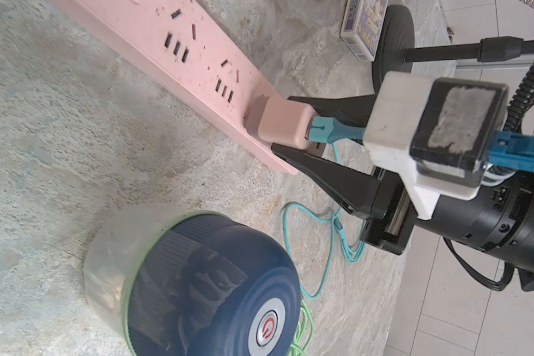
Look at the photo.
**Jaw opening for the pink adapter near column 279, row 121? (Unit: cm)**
3.6

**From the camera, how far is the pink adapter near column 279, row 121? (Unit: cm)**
25.2

